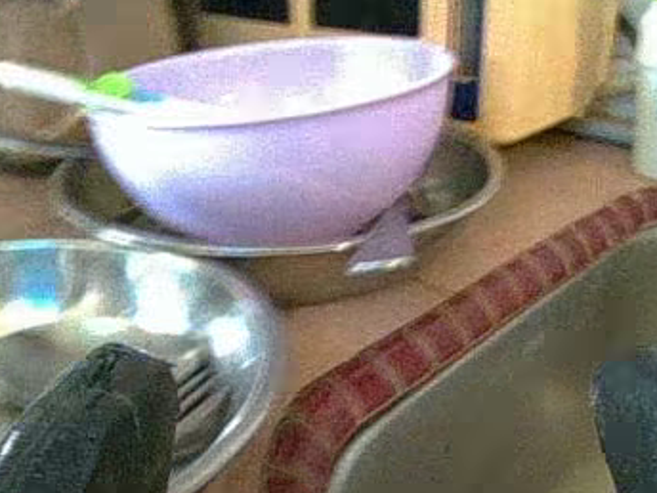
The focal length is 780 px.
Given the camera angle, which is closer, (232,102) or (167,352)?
(167,352)

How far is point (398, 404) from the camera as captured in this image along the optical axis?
0.790 ft

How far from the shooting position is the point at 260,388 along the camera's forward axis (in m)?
0.172

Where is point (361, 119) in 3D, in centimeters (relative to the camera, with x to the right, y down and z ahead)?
(1.1, -4.0, 25.2)

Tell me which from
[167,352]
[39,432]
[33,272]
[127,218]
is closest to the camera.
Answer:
[39,432]

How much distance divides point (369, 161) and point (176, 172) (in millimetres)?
65

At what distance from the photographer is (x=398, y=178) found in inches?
10.96

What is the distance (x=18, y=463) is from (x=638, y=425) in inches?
2.63

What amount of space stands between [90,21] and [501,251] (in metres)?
0.232

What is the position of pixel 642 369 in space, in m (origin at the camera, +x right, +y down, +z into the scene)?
(0.038, 0.015, 0.092)

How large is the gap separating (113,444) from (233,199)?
0.623 feet

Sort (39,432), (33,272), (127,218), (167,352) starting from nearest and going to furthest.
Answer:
(39,432) < (167,352) < (33,272) < (127,218)

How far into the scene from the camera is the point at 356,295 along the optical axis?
0.901ft

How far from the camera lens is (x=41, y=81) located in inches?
10.53

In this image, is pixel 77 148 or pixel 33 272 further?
pixel 77 148

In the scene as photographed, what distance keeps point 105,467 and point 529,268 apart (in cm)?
25.3

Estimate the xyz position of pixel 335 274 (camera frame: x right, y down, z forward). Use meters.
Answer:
(0.002, 0.010, 0.259)

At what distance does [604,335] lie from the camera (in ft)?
1.146

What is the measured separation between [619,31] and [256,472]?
0.370 m

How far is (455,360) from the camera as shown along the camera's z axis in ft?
0.861

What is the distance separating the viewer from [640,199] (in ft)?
1.197

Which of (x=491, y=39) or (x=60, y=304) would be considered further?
(x=491, y=39)

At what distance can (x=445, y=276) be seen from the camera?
0.957 feet
